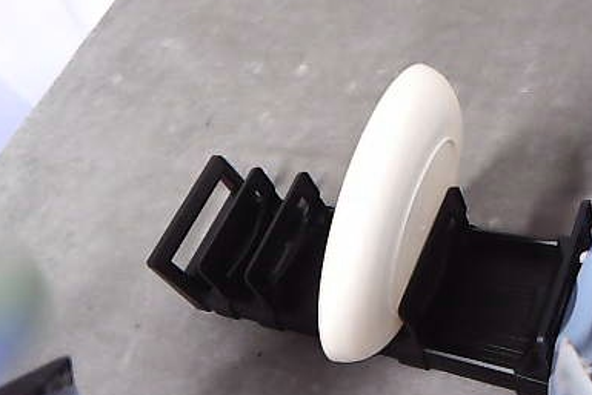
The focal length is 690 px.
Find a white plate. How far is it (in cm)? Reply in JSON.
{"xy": [402, 169], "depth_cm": 37.1}
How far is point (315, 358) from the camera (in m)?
0.546
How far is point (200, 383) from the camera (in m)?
0.580
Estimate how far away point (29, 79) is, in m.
1.497
